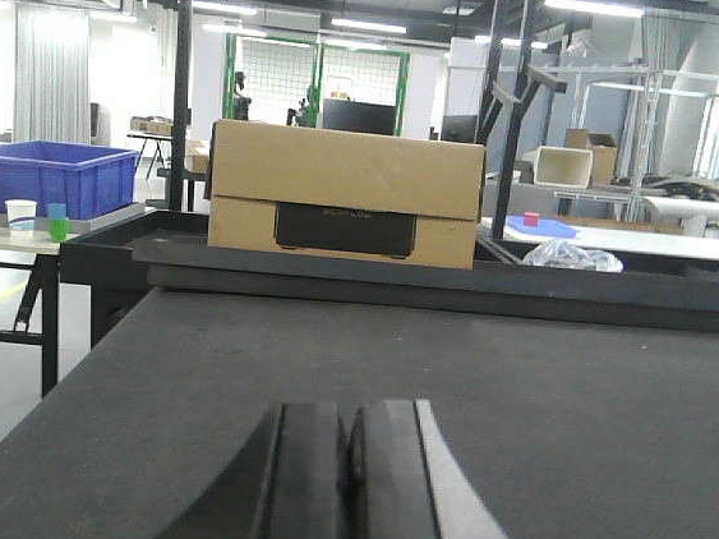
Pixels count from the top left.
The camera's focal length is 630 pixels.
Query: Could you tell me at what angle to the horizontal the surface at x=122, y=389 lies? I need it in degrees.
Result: approximately 0 degrees
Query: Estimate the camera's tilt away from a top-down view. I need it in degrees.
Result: approximately 77 degrees
